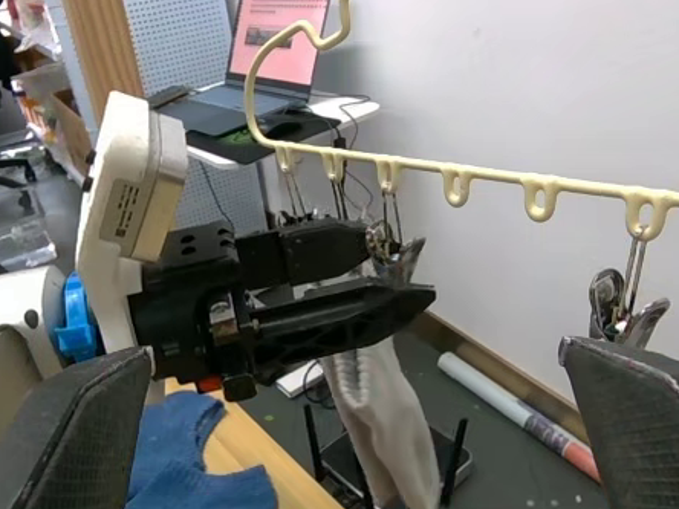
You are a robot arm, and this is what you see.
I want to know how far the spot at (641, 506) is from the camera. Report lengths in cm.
Roughly 8.2 centimetres from the viewpoint.
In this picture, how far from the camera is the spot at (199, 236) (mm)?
It's roughly 224 millimetres from the lens.
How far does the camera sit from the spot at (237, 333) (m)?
About 0.205 metres from the camera.
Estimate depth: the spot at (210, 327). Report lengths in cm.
Maybe 20.9 centimetres.
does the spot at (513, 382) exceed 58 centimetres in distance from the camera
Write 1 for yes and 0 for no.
1
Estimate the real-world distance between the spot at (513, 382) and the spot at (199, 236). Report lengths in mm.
It's about 1304 millimetres.
